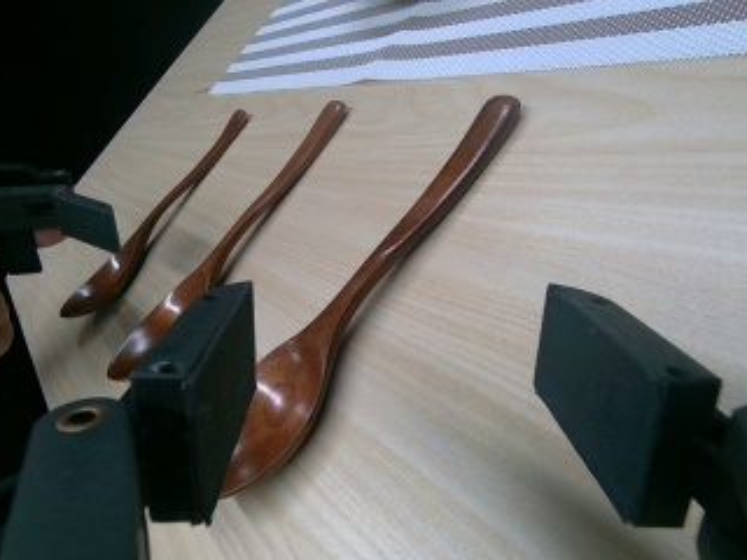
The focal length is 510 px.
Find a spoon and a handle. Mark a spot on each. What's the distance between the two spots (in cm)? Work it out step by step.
Spoon: at (136, 339), depth: about 25.1 cm
Handle: at (493, 124), depth: about 18.7 cm
Difference across the image: about 18.1 cm
Depth difference = 25.1 - 18.7 = 6.4 cm
Total distance = sqrt(difference across the image^2 + depth difference^2) = sqrt(18.1^2 + 6.4^2) = 19.2 cm
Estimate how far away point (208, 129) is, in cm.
40.2
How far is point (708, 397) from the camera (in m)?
0.063
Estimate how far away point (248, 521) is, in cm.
16.8
